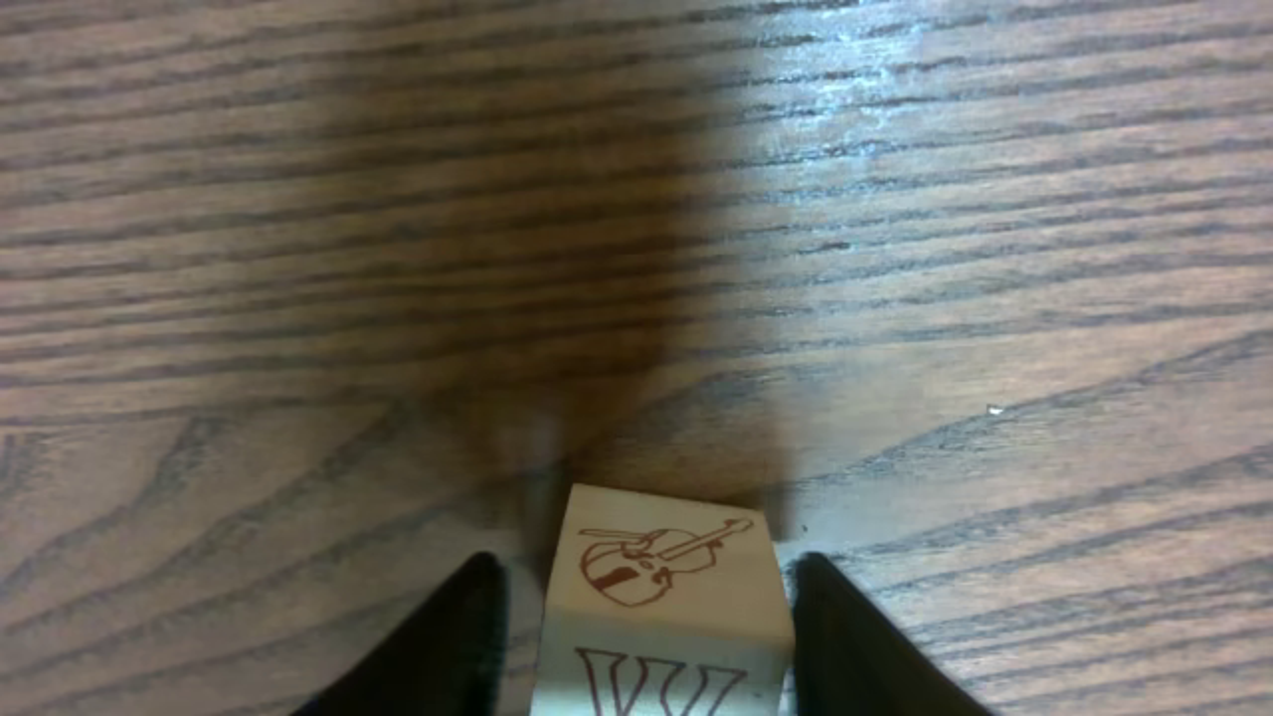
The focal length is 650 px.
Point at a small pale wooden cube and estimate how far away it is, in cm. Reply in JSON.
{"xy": [669, 637], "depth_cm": 7.7}
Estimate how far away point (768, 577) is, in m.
0.088
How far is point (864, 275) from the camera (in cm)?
9.3
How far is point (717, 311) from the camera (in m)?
0.095
